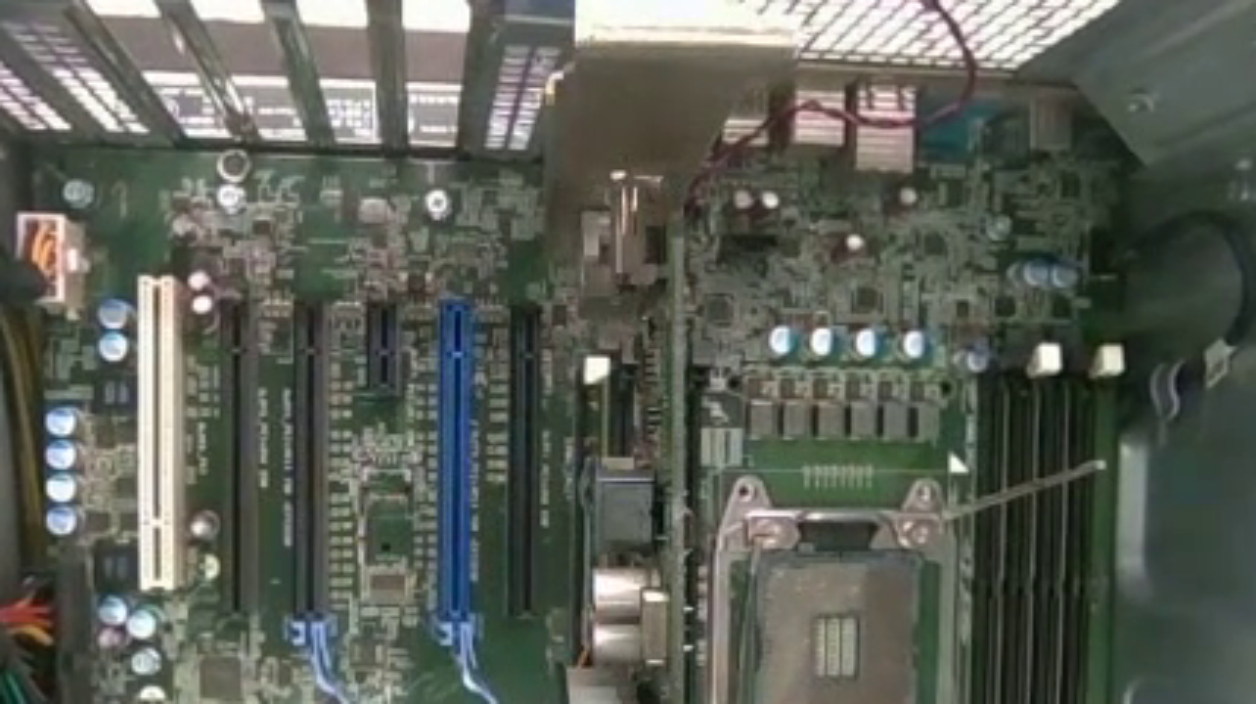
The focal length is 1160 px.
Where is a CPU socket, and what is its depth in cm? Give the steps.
Position in the image: (829, 599)
Endpoints: (707, 644), (953, 651)
Span in the image = √((953 − 707)² + (651 − 644)²) = 246 px
Real span ≈ 7.8 cm
Distance = focal length × real span ÷ span in the image = 1160 × 7.8 ÷ 246 = 36.8 cm
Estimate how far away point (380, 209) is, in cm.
33.3
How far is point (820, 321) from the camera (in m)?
0.348
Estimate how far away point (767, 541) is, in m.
0.347
